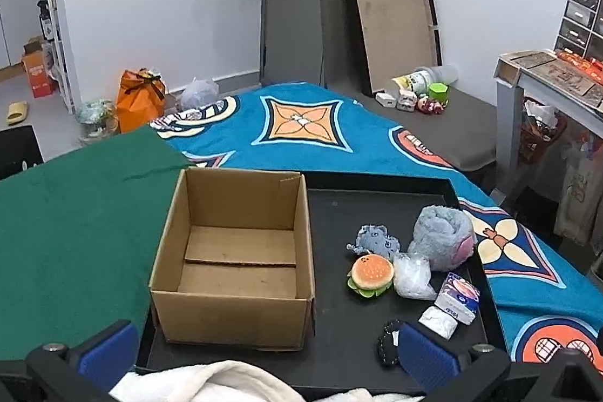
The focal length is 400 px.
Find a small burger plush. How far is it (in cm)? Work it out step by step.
Pixel: (371, 277)
Edge pixels: (353, 267), (390, 285)
Size in pixels = sqrt((390 - 353)^2 + (285 - 267)^2) = 41 px
Real size ≈ 5.0 cm
Depth = focal length * real size / size in pixels = 400 * 5.0 / 41 = 48.8 cm
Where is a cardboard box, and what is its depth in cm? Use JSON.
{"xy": [233, 266], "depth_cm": 49.6}
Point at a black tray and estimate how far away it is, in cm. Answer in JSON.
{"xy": [334, 361], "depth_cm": 41.3}
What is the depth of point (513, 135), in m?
0.661
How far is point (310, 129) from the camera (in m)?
0.761
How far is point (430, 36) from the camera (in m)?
1.057
